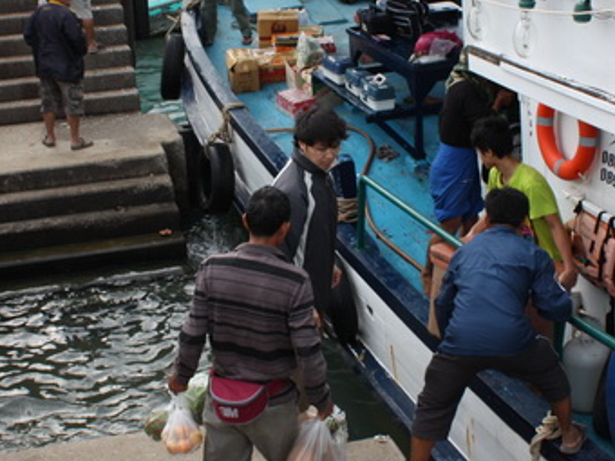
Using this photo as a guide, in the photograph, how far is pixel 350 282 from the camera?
7.85 m

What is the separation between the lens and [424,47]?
910 cm

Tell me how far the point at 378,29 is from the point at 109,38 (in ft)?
12.3

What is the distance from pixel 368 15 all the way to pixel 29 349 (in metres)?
4.11

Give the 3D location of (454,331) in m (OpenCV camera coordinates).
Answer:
(0.65, 0.45, 4.93)

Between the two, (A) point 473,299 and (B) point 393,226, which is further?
(B) point 393,226

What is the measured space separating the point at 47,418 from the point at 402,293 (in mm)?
2615

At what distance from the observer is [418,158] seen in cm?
903

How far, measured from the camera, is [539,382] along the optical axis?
5124 mm

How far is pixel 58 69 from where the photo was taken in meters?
9.86

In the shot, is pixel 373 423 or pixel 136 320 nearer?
pixel 373 423

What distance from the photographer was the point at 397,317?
7114mm

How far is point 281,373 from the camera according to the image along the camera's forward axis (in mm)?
4241

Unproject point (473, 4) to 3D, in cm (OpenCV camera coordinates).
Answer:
(100, -137, 672)

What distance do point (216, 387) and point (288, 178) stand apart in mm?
1512

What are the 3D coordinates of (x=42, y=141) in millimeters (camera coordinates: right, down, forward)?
(-2587, -865, 10792)

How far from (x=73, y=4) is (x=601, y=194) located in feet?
23.1

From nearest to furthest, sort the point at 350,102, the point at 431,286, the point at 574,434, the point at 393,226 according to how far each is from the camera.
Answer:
1. the point at 574,434
2. the point at 431,286
3. the point at 393,226
4. the point at 350,102

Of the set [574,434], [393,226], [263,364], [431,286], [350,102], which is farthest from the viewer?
[350,102]

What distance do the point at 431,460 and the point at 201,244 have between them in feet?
14.6

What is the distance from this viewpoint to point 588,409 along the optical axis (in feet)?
19.2

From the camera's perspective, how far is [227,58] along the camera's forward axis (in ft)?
37.6
